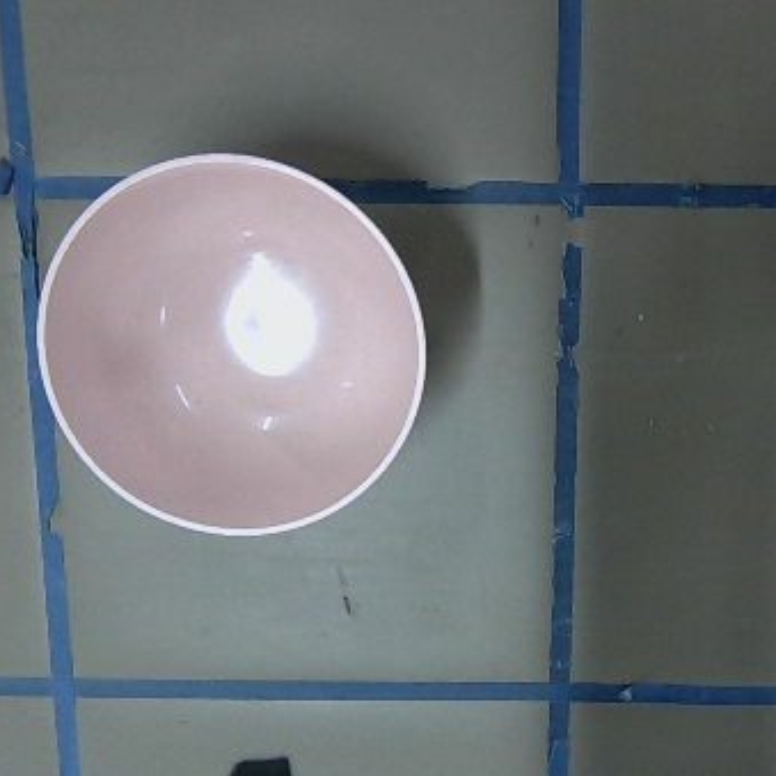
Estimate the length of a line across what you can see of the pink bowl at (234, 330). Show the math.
Real span: about 15.0 cm
Opposite edges: (54, 257), (407, 433)
Span in the image = sqrt((407 - 54)^2 + (433 - 257)^2) = 394 px
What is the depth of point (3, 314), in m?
0.48
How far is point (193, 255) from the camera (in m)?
0.46
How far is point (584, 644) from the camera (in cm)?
51.0
